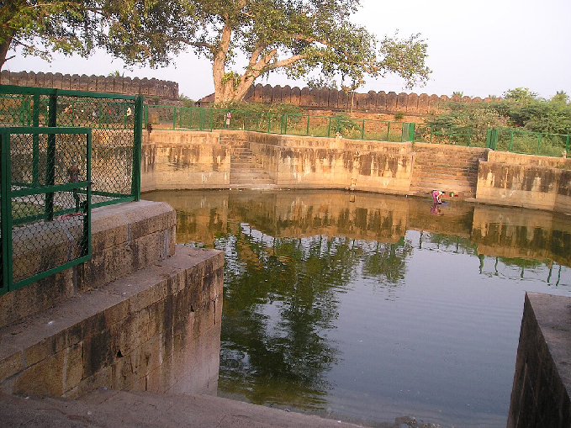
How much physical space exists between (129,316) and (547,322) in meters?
3.75

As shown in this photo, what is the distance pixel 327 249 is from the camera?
1461 centimetres

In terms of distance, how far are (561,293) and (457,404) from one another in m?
5.78

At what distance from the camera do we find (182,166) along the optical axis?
22550mm

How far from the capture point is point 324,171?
24.7 m

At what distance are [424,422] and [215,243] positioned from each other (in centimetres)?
844

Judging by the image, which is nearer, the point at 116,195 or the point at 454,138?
the point at 116,195

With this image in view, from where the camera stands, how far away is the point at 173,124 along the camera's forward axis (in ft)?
76.4

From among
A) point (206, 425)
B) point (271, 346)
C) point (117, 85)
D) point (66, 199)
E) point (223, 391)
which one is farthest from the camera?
point (117, 85)

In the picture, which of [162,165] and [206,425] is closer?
[206,425]

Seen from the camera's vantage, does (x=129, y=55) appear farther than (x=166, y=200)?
Yes

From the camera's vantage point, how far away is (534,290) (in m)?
11.9

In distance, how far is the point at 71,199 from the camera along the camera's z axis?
18.3ft

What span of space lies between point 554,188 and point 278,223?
35.5 feet

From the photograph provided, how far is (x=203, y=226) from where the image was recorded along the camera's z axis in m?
16.3

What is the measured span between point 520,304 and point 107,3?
18523mm

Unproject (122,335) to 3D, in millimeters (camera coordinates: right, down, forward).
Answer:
(-1362, 1011, 5099)

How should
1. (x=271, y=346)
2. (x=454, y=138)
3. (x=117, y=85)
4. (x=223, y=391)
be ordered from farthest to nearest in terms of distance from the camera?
(x=117, y=85), (x=454, y=138), (x=271, y=346), (x=223, y=391)

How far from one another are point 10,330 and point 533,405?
4.19 meters

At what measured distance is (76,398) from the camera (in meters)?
4.57

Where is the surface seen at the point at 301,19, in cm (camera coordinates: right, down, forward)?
(72, -876, 2755)

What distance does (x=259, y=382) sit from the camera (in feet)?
24.7

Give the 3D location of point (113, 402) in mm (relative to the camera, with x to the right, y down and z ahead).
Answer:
(-1290, 1416, 4591)
